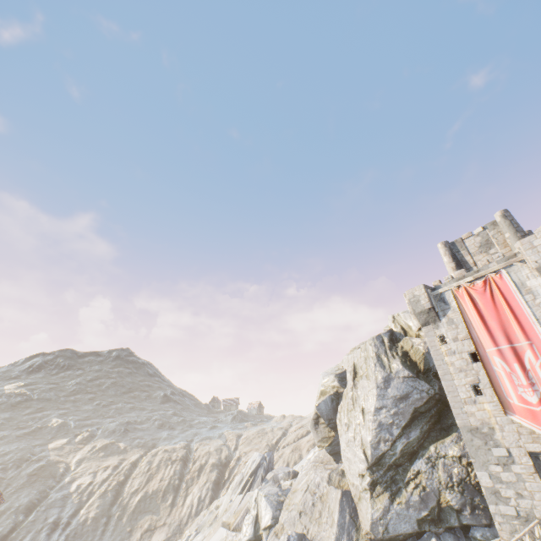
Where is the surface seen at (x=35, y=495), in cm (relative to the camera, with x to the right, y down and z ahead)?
(-3568, 3415, 4100)

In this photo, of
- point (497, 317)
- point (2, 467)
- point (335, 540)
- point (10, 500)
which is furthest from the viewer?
point (2, 467)

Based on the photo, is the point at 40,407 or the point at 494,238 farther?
the point at 40,407

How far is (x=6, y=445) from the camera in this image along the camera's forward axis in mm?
54000

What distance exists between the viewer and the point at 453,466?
17.9 metres

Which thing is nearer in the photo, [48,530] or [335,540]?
[335,540]

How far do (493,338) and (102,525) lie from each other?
2040 inches

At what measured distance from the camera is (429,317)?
1981 cm

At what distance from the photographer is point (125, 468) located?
49.0 metres

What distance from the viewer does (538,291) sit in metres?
15.4

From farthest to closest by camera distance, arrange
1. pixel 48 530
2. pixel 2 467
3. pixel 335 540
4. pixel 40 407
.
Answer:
pixel 40 407, pixel 2 467, pixel 48 530, pixel 335 540

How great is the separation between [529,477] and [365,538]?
42.8 feet

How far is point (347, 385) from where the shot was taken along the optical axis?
2775cm

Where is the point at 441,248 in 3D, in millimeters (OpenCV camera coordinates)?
(15890, -2001, 25109)

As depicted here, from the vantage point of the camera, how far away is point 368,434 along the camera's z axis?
2125 cm

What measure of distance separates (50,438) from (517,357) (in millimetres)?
83764

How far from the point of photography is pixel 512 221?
21.2 m

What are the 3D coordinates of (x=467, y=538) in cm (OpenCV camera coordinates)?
(1245, 1693, 1706)

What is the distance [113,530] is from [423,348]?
46.4 m

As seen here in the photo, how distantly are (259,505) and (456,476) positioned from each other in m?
20.7

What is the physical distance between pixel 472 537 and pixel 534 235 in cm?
1886

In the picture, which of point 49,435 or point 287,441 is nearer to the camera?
point 287,441

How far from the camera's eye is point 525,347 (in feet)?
50.1
